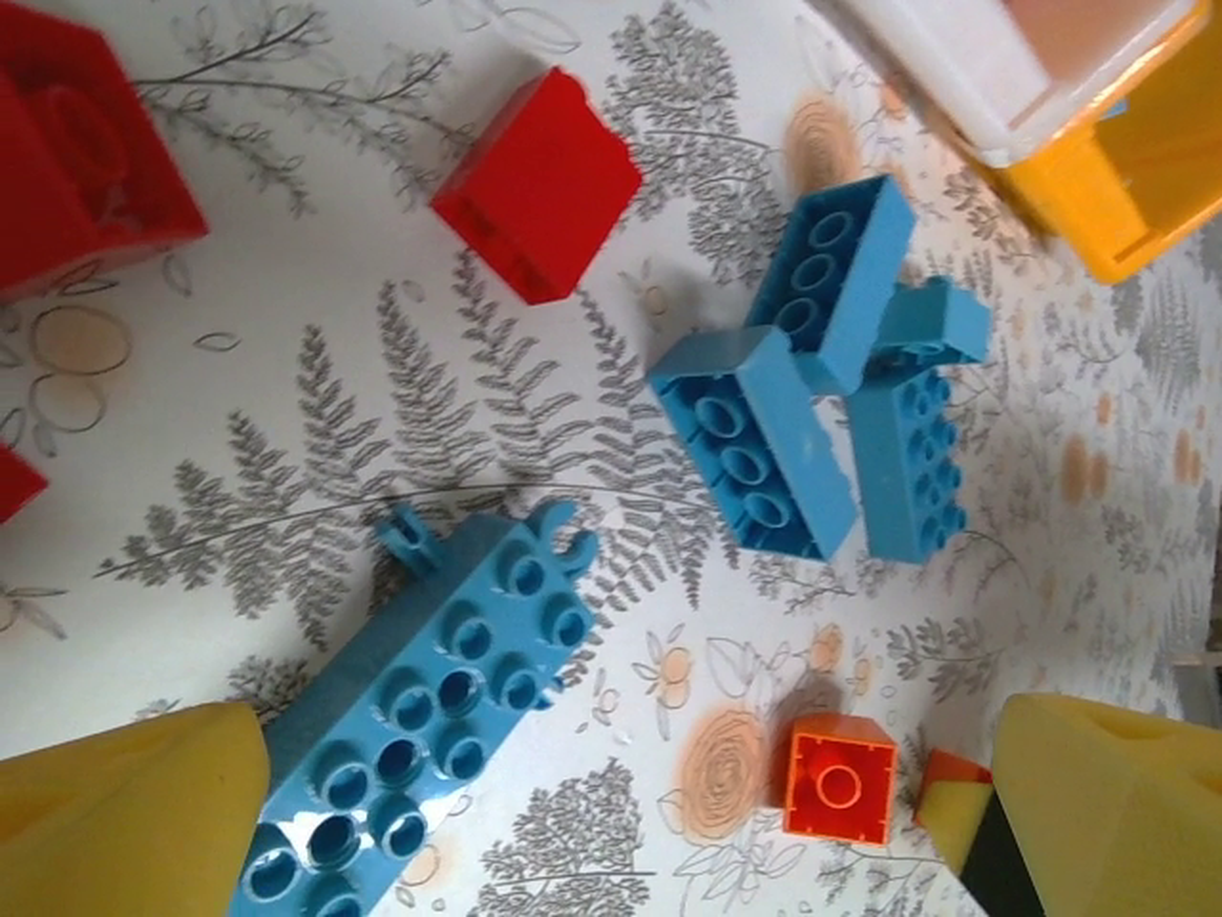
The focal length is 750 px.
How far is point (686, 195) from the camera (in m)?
0.201
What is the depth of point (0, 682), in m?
0.112
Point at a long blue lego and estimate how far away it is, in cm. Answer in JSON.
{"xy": [837, 262], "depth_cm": 21.0}
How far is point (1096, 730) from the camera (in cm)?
7.8
